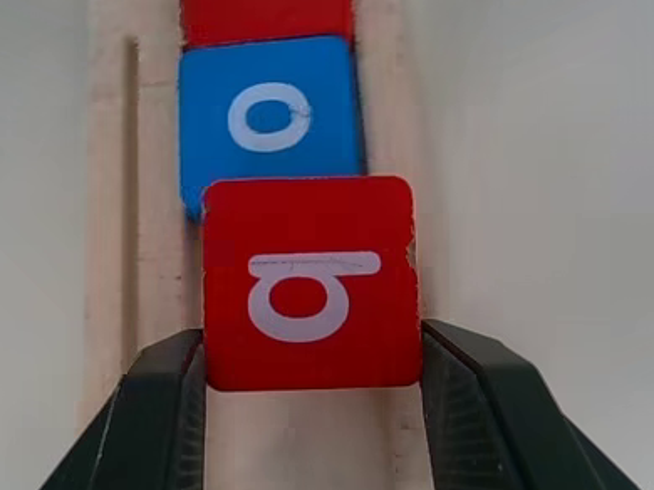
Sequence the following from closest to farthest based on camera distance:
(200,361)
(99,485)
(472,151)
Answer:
(99,485) → (200,361) → (472,151)

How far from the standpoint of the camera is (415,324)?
0.095 m

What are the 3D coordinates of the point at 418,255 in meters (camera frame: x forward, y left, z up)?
(0.121, -0.016, -0.002)

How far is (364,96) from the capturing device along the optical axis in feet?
0.408

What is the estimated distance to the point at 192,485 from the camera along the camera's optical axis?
70 millimetres

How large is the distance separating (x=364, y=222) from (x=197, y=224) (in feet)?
0.111

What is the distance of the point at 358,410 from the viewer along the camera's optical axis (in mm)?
110

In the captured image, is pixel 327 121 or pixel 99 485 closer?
pixel 99 485

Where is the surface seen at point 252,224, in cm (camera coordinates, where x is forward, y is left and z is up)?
(9.7, 1.1, 0.3)

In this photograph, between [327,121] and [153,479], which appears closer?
[153,479]

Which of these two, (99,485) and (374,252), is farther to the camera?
(374,252)

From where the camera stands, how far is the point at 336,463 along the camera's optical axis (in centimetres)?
10.7

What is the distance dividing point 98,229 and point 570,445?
0.286ft

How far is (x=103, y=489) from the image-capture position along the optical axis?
0.061m

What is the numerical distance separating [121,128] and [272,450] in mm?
65

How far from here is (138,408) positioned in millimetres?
69

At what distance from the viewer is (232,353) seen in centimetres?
9.3

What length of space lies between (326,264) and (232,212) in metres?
0.016

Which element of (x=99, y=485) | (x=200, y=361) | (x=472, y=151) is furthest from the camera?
(x=472, y=151)

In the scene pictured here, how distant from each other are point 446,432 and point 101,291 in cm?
6.4

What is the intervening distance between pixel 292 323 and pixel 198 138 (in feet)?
0.132

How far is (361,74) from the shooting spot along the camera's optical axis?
0.126 m

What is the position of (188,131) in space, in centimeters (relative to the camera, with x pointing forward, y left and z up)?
(11.5, 2.4, 2.0)
